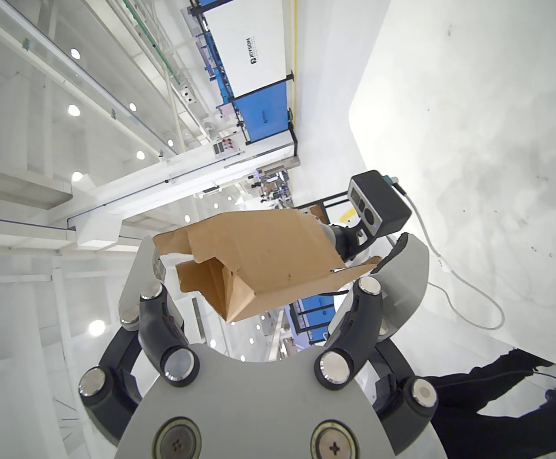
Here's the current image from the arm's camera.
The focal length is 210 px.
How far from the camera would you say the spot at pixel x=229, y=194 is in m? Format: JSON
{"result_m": 6.20}

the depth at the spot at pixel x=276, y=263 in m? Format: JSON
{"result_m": 0.17}

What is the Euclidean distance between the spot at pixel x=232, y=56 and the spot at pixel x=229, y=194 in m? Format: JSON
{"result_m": 3.85}

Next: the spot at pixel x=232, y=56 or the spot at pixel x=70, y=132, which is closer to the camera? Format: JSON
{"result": "spot at pixel x=232, y=56"}

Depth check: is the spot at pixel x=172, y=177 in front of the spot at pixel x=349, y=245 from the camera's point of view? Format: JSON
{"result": false}

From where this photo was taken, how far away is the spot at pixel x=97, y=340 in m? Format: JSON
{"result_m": 3.09}

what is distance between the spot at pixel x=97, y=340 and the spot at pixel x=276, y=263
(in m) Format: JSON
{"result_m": 4.22}

